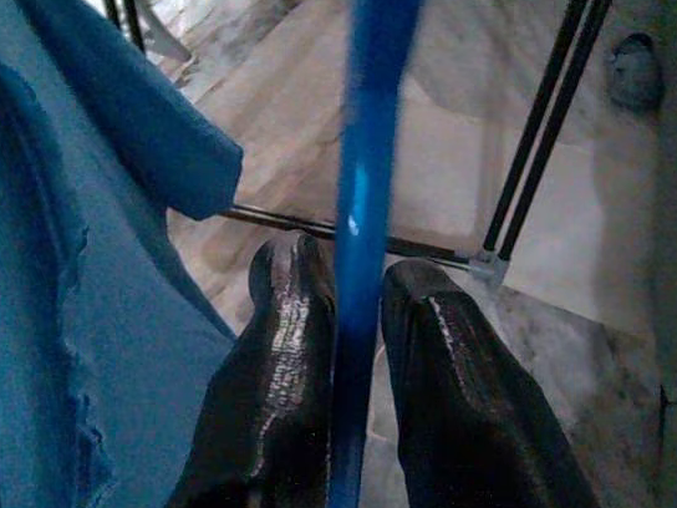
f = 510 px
Input: Estimate the distance between the camera and the point at (352,395). In centimetres, please.
Output: 7.9 cm
Input: Compute the depth of the point at (631,438) in camera coordinates. In centimetres, please.
Output: 71.4 cm
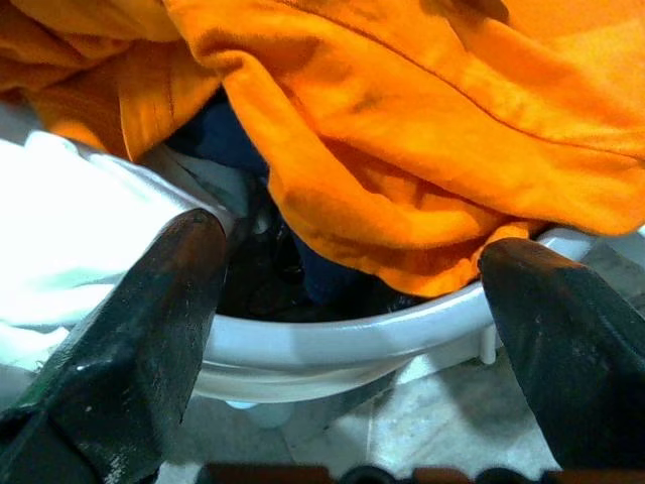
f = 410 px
Input: Estimate the distance between the camera and the point at (608,55). In centimetres, please.
Output: 16.8 cm
Input: Compute the depth of the point at (174,332) in camera coordinates. In centimetres, please.
Output: 7.2 cm
